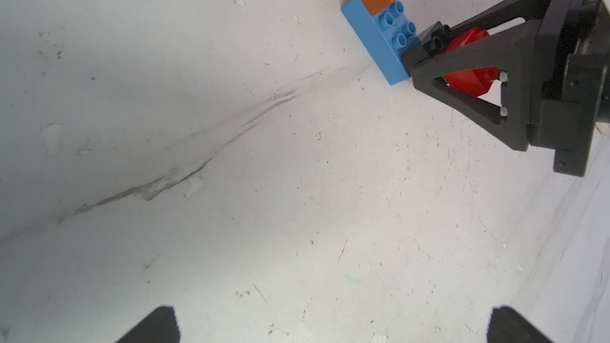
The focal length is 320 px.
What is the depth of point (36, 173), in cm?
12.0
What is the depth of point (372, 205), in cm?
21.4
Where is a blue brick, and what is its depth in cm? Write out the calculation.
Pixel: (387, 34)
Edge pixels: (366, 48), (408, 20)
Apparent span = √((408 - 366)² + (48 - 20)²) = 50 px
True span ≈ 3.6 cm
Depth = focal length × true span / apparent span = 320 × 3.6 / 50 = 23.0 cm
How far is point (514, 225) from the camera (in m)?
0.320
